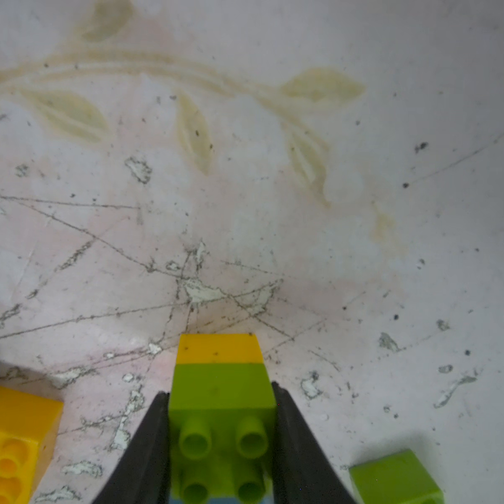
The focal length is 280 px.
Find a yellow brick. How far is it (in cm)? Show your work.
Position in the image: (202, 349)
Opposite edges: (178, 349), (259, 348)
Size in pixels = sqrt((259 - 178)**2 + (349 - 348)**2) = 81 px
Actual size ~ 3.1 cm
Depth = focal length * actual size / size in pixels = 280 * 3.1 / 81 = 10.7 cm
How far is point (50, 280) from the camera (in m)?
0.110
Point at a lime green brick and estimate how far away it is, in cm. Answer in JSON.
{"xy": [393, 480], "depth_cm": 12.6}
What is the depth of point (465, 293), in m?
0.119
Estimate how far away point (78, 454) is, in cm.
12.8
